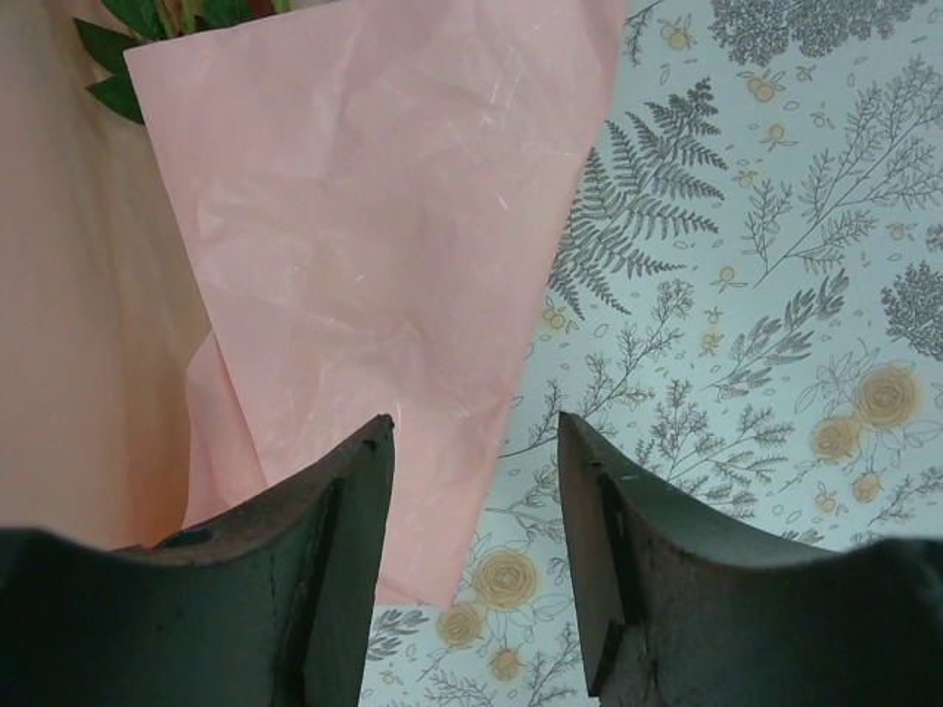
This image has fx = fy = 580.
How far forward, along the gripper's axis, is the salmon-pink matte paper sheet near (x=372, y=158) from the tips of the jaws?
186 mm from the fingertips.

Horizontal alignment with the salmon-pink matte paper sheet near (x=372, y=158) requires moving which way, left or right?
It's left for the salmon-pink matte paper sheet near (x=372, y=158).

